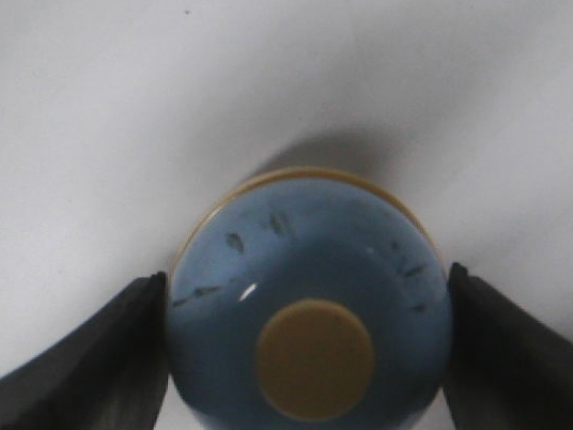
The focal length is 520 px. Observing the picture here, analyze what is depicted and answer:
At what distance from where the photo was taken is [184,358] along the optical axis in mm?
94

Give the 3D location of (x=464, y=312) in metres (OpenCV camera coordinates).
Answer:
(0.035, 0.019, 0.104)

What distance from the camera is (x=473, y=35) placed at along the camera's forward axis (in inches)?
5.85

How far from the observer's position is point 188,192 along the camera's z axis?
151 millimetres

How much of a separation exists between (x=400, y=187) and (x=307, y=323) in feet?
0.245

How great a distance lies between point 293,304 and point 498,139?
0.094 m

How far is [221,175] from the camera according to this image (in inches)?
5.92

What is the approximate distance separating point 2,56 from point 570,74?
0.531 feet

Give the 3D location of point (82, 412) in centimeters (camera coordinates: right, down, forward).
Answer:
(-2.9, 2.8, 7.9)

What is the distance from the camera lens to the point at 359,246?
0.297 ft

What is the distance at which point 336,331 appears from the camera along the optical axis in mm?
87

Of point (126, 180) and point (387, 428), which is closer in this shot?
point (387, 428)

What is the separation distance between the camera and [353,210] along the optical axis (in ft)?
0.309

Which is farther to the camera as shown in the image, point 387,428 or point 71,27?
point 71,27

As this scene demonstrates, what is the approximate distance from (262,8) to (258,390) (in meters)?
0.106

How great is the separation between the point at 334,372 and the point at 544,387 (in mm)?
32

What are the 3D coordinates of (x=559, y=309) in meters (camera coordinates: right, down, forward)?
(0.079, 0.027, 0.152)

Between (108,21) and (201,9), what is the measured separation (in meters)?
0.026

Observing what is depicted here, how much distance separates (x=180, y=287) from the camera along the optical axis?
97 mm

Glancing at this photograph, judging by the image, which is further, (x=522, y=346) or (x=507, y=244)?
(x=507, y=244)

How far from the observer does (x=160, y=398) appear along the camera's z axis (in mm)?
114
